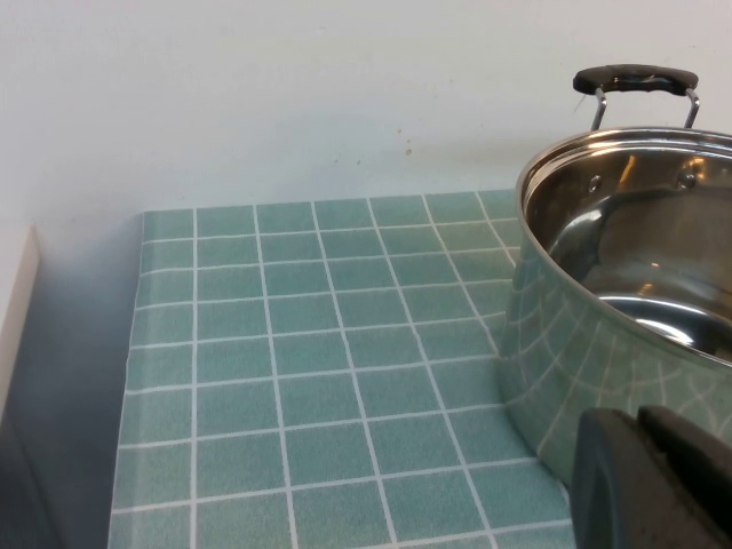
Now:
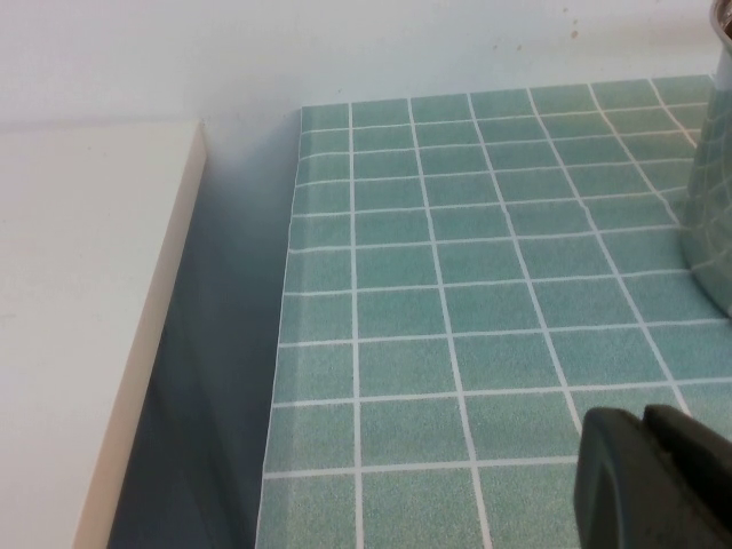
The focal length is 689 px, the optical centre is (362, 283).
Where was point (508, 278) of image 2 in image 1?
[346, 417]
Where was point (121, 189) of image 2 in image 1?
out of view
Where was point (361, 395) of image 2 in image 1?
out of view
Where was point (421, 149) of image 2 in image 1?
[265, 264]
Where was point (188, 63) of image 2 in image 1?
[18, 170]
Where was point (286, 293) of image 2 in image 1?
[121, 445]
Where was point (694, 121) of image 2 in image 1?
[513, 239]
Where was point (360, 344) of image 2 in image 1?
[199, 505]
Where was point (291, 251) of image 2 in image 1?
[128, 392]
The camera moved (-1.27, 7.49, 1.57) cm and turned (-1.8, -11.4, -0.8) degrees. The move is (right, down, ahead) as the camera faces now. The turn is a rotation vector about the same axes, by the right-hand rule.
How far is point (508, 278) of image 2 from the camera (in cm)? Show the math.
In image 1: (346, 417)
Lens distortion: small
With the camera's turn undone = (346, 417) rotated by (1.8, 11.4, 0.8) degrees = (482, 397)
Disparity in y = 397 - 278 = 119 px
Pixels from centre = 397 - 283 = 114 px
Depth = (focal length * move down - pixels from centre * move ahead) / disparity = (689 * 7.49 - 114 * 1.57) / 119 = (5160.61 - 178.98) / 119 = 4981.63 / 119 = 41.9 cm
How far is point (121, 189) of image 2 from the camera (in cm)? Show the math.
In image 1: out of view, so can't triangulate
Depth by eye ≈ 55.0 cm
